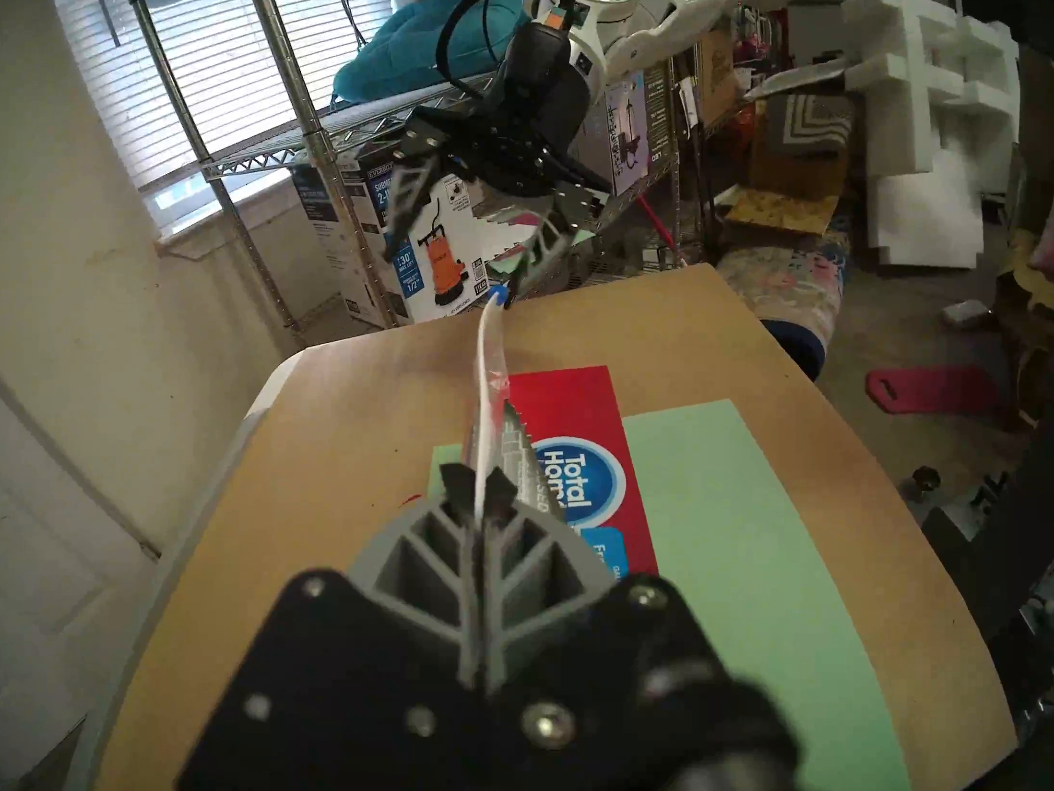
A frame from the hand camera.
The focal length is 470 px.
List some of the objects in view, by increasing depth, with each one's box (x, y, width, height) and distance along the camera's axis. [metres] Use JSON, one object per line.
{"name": "metal wire shelf", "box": [201, 74, 294, 105], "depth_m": 0.692}
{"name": "white cardboard box", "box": [292, 144, 243, 182], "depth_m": 0.824}
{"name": "white cardboard box", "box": [569, 72, 82, 122], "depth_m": 1.121}
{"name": "brown cardboard box", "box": [698, 25, 41, 103], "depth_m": 1.636}

